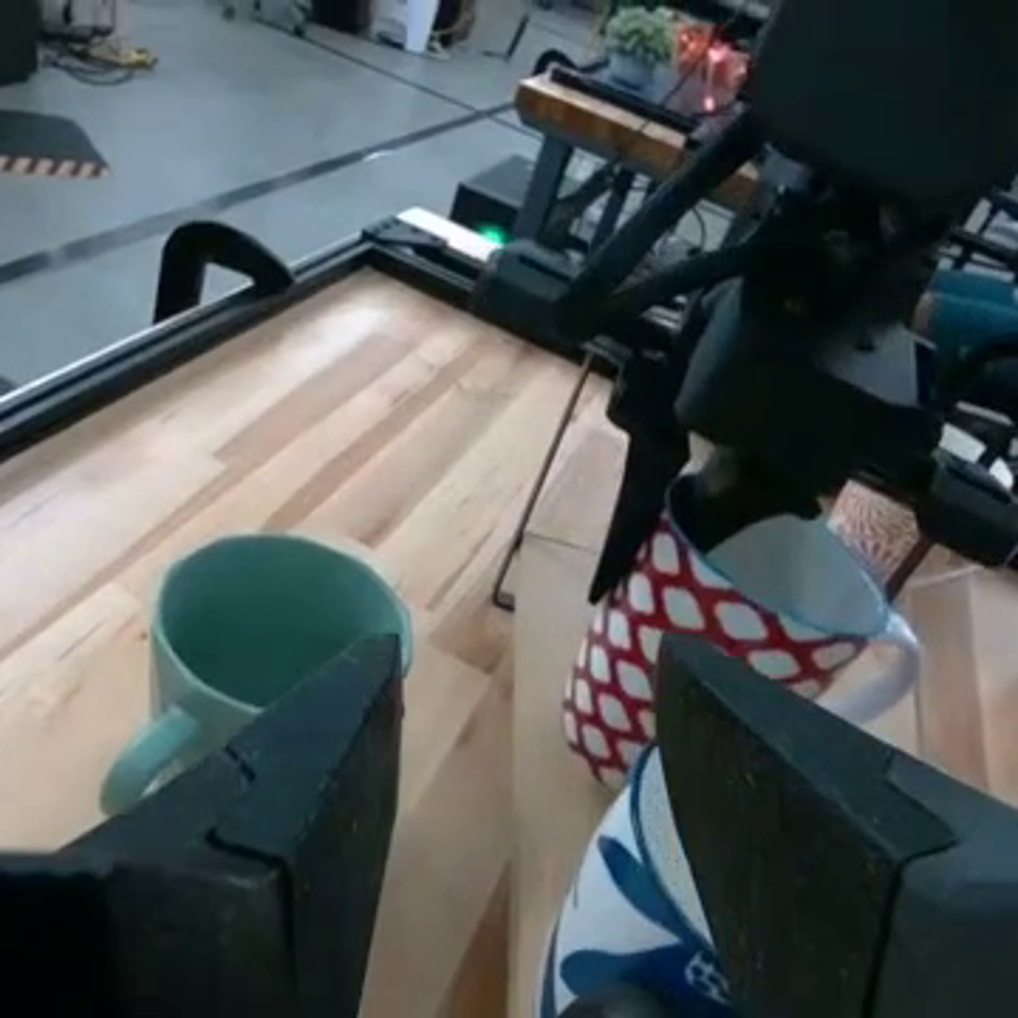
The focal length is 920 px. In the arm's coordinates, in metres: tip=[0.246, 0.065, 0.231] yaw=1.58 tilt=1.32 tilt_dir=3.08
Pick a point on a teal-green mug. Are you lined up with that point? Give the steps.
Teal-green mug: at (255, 646)
Spot straight below the gripper: below the image
Error right in the image: about -0.041 m
Error up in the image: about 0.193 m
Image right, in the arm's axes = (cos(yaw), sin(yaw)) = (cos(1.58), sin(1.58)) = (-0.009, 1.000)
Image up, in the arm's axes = (-sin(yaw), cos(yaw)) = (-1.000, -0.009)
Move = error right * image right + error up * image up = -0.041 * (-0.009, 1.000) + 0.193 * (-1.000, -0.009) = (-0.193, -0.043) m
New position = tip + move = (0.246, 0.065) + (-0.193, -0.043) = (0.053, 0.022) m
Distance to move = sqrt((-0.193)^2 + (-0.043)^2) = 0.198 m
Lined up (within 0.02 m)? 0.198 >= 0.02, so no
